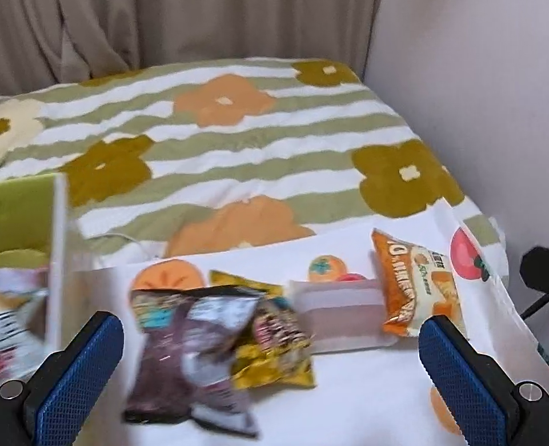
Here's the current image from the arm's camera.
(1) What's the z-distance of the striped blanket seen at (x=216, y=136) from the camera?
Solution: approximately 90.3 centimeters
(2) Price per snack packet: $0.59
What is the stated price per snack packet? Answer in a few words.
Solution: $0.59 per packet
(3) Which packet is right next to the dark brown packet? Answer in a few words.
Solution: The yellow packet
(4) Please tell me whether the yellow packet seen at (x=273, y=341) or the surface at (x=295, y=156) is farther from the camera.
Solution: the surface at (x=295, y=156)
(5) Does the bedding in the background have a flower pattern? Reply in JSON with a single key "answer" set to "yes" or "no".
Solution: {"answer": "yes"}
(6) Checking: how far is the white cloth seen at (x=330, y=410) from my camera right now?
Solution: approximately 29.6 centimeters
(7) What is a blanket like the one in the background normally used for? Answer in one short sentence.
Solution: It is used to keep people warm in bed.
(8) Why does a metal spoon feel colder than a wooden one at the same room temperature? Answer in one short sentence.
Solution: Metal conducts heat away from your hand faster than wood does.
